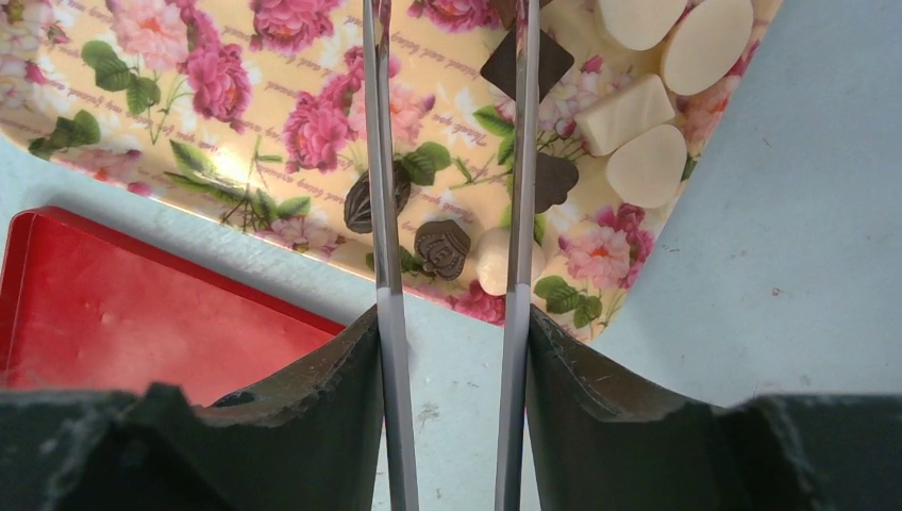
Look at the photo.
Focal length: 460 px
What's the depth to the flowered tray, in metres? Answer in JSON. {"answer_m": 0.20}
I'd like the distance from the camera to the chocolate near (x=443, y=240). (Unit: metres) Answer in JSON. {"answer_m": 0.21}
